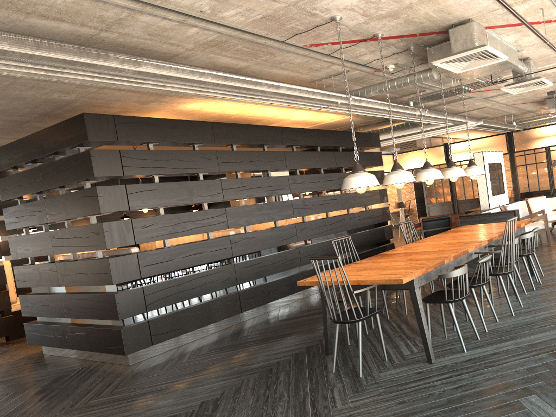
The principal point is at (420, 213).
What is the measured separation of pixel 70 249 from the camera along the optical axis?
17.0ft

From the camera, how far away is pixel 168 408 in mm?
3648

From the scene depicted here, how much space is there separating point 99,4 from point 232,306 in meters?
3.92

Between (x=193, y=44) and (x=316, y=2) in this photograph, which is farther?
(x=193, y=44)

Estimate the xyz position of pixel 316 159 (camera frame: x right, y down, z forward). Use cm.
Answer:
(-179, -91, 772)

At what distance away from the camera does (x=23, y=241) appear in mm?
5758

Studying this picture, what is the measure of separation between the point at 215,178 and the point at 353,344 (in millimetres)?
8737

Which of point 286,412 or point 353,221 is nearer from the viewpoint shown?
point 286,412

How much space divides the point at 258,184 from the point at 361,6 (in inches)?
140

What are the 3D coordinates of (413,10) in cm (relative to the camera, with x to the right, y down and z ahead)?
(-8, -185, 414)

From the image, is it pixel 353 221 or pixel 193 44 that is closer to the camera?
pixel 193 44

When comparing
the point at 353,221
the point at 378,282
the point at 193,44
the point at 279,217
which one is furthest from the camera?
the point at 353,221

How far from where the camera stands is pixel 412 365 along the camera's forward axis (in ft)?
12.6

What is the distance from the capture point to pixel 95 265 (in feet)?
16.2

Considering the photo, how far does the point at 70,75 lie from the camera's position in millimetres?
3532

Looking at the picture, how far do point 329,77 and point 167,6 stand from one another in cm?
264

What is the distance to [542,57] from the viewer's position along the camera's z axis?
21.3ft

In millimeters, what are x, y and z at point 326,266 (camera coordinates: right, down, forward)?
(-1615, 905, 7675)

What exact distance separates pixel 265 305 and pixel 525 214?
752cm

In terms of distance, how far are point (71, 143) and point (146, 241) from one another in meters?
1.29

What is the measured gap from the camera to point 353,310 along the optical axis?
375cm

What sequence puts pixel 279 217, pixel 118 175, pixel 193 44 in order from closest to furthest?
1. pixel 193 44
2. pixel 118 175
3. pixel 279 217

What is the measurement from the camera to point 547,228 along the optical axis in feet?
29.9
